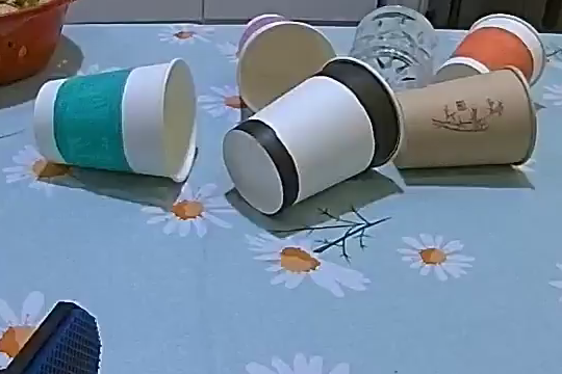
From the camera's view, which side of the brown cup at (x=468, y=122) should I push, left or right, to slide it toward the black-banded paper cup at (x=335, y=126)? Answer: Right.
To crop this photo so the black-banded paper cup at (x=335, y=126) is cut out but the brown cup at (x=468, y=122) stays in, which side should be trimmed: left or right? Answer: Left.
